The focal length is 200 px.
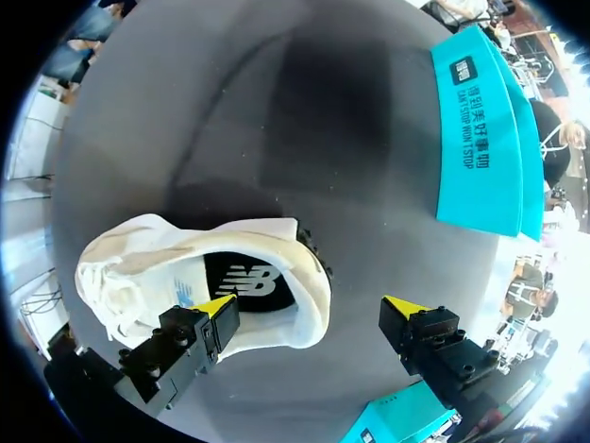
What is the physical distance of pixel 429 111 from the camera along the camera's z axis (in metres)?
0.227

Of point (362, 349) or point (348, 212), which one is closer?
point (348, 212)

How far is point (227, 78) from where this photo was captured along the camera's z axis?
175 millimetres

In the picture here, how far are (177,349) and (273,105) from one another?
0.221 m

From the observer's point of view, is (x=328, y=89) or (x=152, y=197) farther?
(x=328, y=89)

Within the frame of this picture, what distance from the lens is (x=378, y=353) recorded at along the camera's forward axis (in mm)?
257

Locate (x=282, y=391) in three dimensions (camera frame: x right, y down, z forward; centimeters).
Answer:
(-2.6, 27.2, 23.3)

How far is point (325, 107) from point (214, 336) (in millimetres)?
234

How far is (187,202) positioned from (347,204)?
0.174 metres

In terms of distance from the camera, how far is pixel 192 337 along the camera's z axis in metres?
0.063

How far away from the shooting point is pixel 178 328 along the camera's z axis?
0.207 feet

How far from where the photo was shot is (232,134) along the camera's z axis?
0.186 m

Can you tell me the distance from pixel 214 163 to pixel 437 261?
343 millimetres

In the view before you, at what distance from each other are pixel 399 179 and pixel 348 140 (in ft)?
0.279

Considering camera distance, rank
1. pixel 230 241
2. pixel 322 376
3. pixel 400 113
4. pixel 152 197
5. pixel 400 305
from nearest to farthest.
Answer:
pixel 400 305
pixel 230 241
pixel 152 197
pixel 400 113
pixel 322 376

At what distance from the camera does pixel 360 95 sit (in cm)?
20.5

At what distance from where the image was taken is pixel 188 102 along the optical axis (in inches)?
6.71

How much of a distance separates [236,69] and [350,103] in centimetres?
14.4

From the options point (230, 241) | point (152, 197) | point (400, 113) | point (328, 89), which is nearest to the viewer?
point (230, 241)

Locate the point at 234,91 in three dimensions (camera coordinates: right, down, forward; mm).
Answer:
(-70, -144, 179)

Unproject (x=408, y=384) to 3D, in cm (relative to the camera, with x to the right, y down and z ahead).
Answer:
(26.9, 40.3, 30.2)

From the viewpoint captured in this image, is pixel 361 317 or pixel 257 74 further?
pixel 361 317

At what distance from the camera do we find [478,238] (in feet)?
0.927
